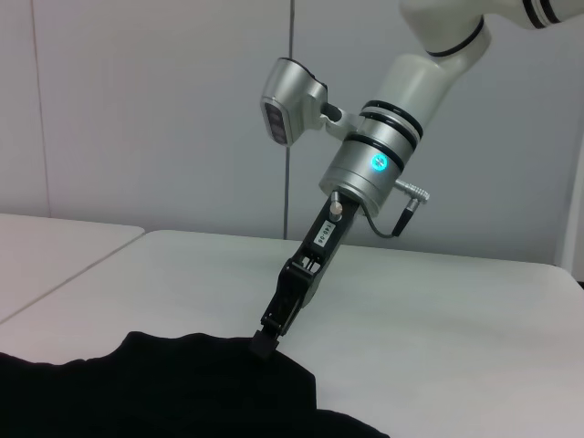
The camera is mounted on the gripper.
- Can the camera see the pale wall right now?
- yes
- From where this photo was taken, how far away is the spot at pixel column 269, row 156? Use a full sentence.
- By my estimate, the spot at pixel column 269, row 156 is 0.812 metres from the camera.
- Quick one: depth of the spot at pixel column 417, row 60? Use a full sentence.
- The spot at pixel column 417, row 60 has a depth from the camera of 0.466 metres.
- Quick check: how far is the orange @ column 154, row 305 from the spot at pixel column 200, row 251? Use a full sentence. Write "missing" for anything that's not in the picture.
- missing
